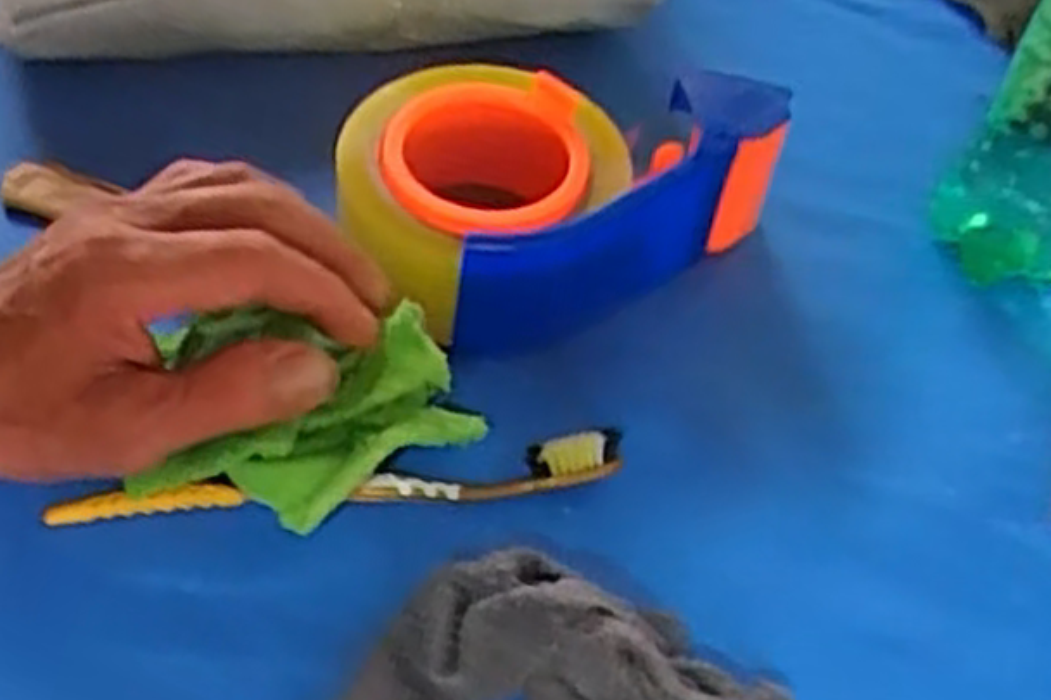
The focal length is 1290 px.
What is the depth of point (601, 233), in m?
0.453
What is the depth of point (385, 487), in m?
0.413
